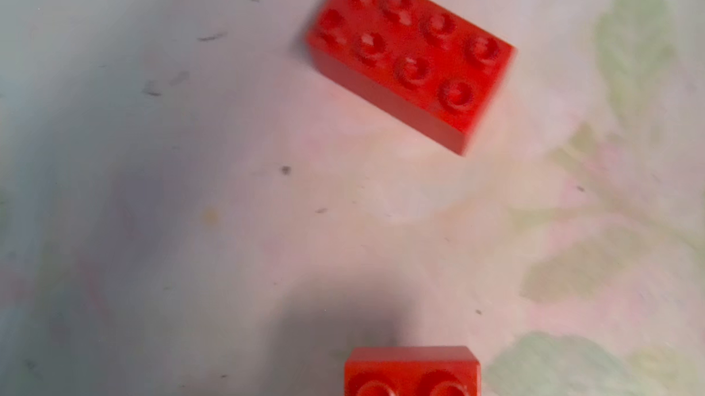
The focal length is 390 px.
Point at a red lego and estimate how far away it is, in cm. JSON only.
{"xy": [391, 45], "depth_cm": 12.5}
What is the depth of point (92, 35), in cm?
14.9
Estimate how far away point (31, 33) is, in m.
0.151
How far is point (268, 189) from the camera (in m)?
0.140
